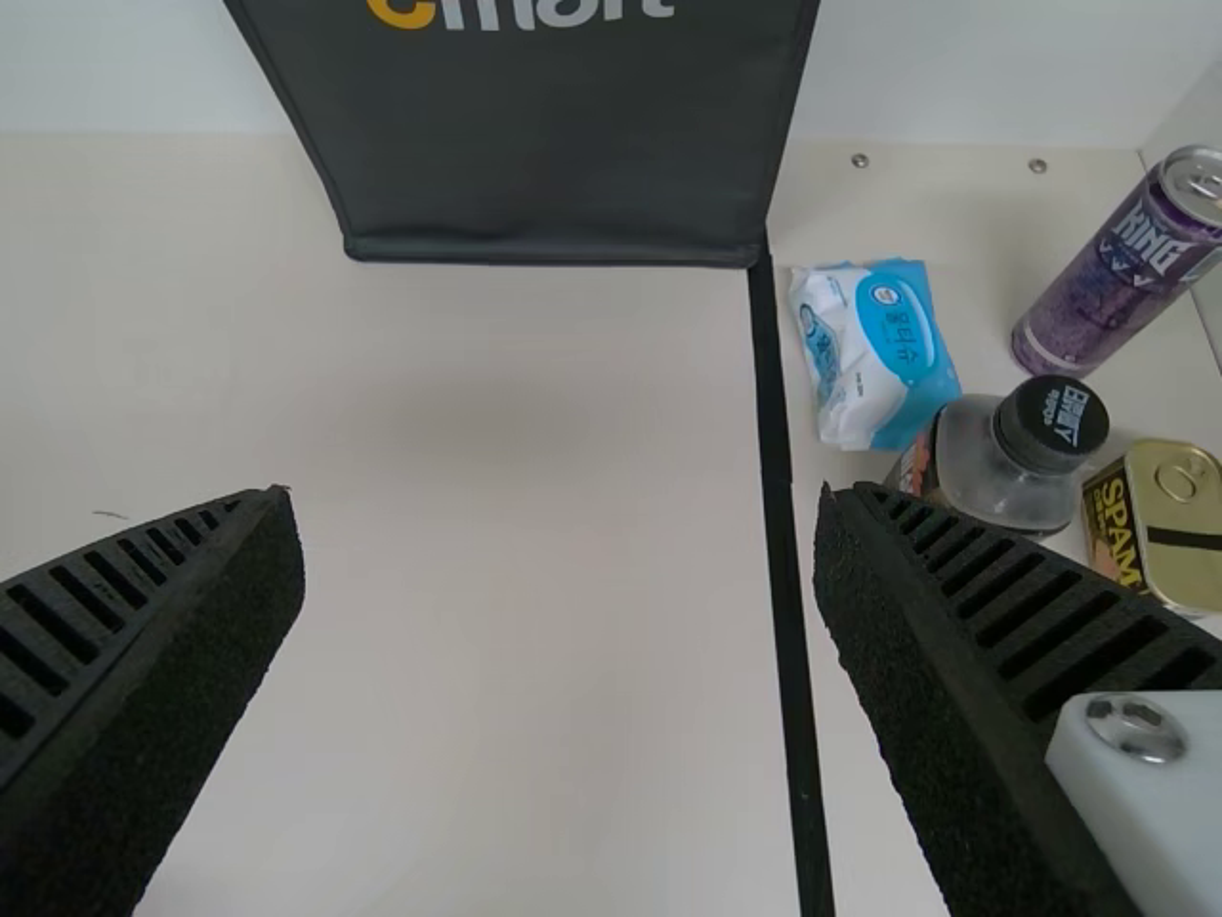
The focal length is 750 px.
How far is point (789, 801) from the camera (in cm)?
39.3
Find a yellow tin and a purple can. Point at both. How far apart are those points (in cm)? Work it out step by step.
Yellow tin: pixel (1156, 526), depth ≈ 41.5 cm
Purple can: pixel (1127, 268), depth ≈ 40.8 cm
Gap in the image plane ≈ 14.4 cm
Depth gap = 41.5 - 40.8 = 0.7 cm
Straight-line distance = sqrt(gap in the image plane^2 + depth gap^2) = sqrt(14.4^2 + 0.7^2) = 14.4 cm
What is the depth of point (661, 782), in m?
0.40
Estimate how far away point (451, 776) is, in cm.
39.5
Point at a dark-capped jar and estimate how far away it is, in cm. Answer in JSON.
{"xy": [1001, 459], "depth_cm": 33.5}
